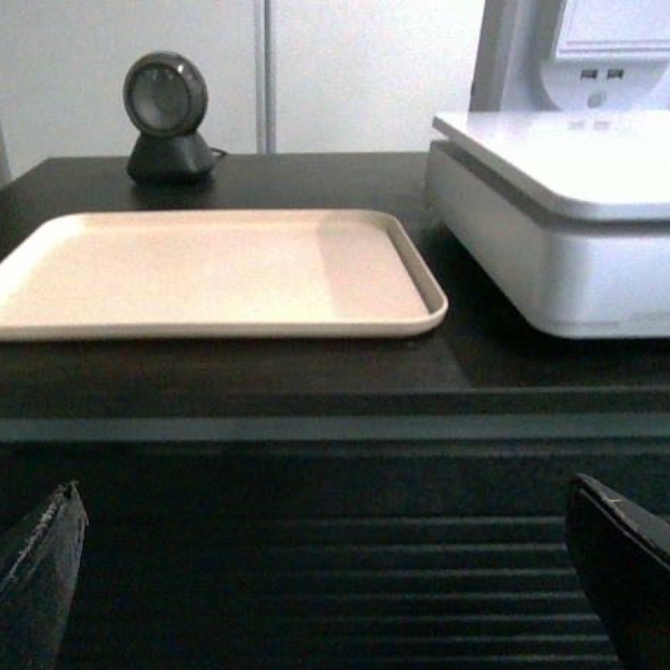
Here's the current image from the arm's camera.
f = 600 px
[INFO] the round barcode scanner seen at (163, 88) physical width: 81 mm
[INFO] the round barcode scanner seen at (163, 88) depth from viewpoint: 647 mm
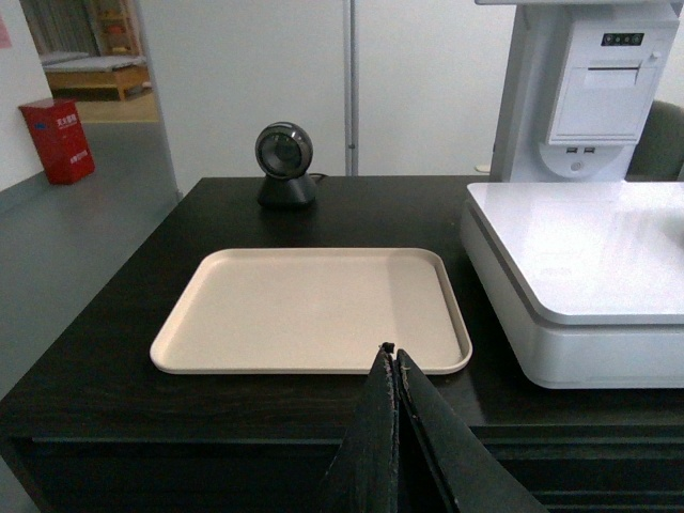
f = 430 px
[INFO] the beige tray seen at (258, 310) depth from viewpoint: 476 mm
